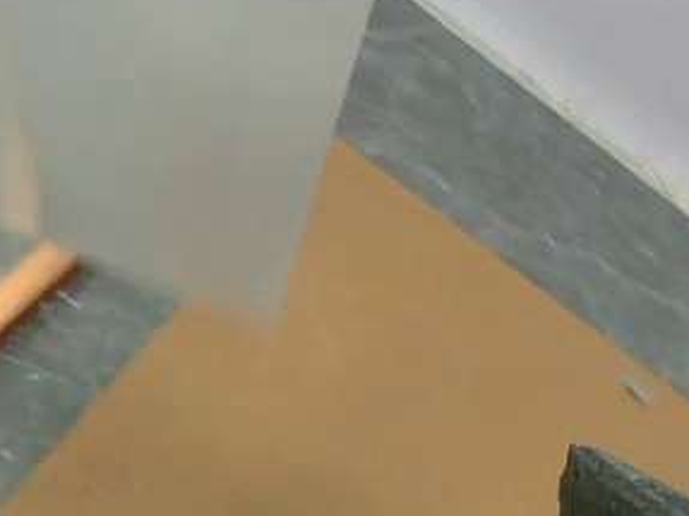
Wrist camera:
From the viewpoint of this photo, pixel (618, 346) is 55 centimeters away.
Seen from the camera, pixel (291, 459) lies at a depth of 45 centimeters.
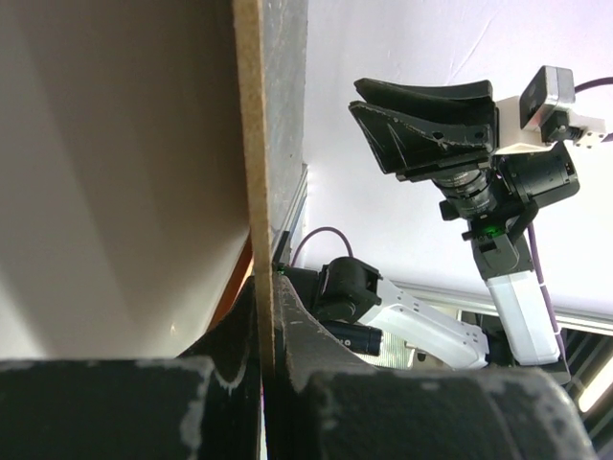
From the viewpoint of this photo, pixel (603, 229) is 82 centimeters away.
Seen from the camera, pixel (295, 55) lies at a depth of 59 centimeters.
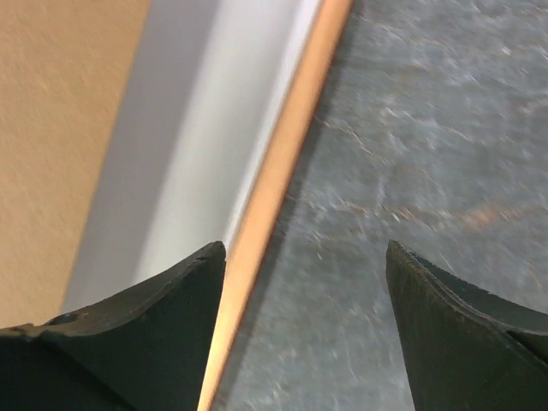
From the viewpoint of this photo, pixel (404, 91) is 22 centimeters away.
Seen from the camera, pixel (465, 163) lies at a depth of 21 centimeters.
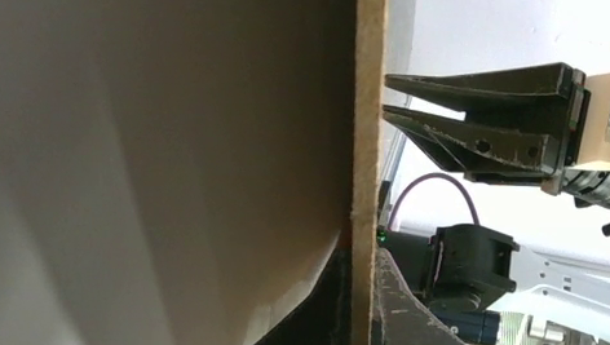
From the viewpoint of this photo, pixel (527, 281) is 55 centimeters away.
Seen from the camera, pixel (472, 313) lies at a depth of 97 centimeters.
